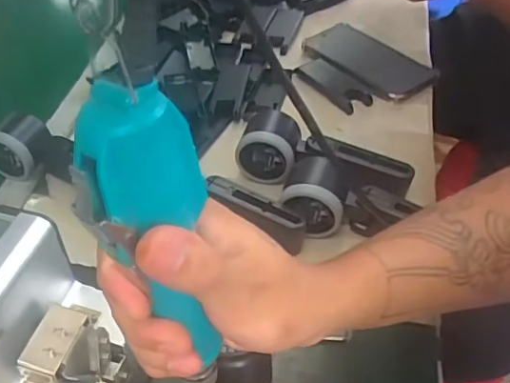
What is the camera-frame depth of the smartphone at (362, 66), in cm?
67.2
